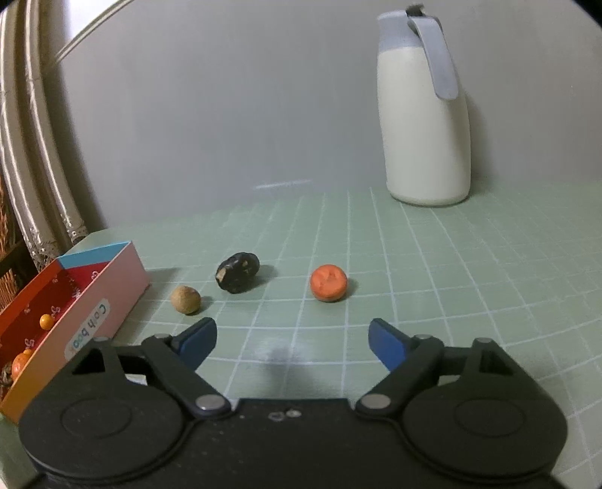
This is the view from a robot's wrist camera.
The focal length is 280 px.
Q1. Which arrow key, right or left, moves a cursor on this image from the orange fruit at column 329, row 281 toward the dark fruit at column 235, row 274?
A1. left

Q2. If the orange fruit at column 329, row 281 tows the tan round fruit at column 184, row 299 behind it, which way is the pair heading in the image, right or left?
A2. right

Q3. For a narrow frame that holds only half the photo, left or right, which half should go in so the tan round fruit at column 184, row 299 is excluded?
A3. right

